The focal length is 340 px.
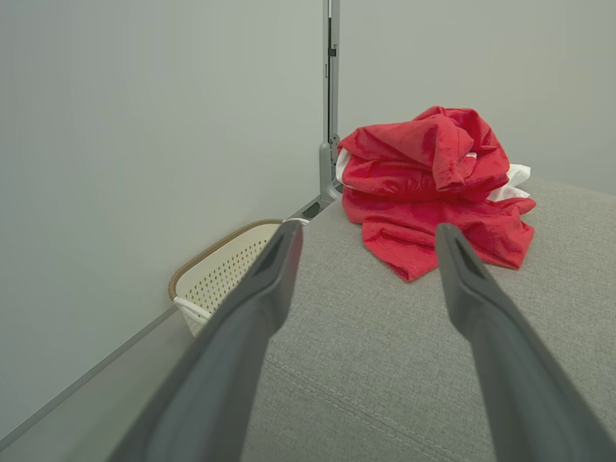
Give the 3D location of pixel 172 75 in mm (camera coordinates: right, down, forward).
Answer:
(-211, -246, 546)

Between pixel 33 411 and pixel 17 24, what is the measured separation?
506 millimetres

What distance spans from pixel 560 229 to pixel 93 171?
61.8 cm

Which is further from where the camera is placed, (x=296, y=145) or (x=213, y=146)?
(x=296, y=145)

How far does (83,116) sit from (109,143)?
0.156 feet

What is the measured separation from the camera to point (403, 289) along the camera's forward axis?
1.024 feet

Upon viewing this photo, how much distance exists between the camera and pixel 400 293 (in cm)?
30.8

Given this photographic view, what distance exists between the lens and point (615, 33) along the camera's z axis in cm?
57.7

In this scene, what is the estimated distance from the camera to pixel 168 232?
631 millimetres

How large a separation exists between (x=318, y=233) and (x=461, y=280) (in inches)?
13.12

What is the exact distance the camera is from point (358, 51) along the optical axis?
3.036 ft

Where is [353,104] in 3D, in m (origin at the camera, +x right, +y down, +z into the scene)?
(0.142, -0.396, 1.015)

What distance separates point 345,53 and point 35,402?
1009 millimetres

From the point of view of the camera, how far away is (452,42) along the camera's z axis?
773 mm

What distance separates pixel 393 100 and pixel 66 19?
2.481 feet

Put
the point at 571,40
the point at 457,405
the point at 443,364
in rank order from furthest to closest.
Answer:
the point at 571,40
the point at 443,364
the point at 457,405

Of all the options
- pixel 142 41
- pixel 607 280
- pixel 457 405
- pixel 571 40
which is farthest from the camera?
pixel 571 40

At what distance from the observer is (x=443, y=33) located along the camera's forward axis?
77.5 cm

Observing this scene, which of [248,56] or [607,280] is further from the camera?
[248,56]

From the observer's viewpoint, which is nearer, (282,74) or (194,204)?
(194,204)

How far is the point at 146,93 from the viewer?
0.522m

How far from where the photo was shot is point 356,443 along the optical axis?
247mm

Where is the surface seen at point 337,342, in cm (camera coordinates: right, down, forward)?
(2.5, 9.4, 28.4)
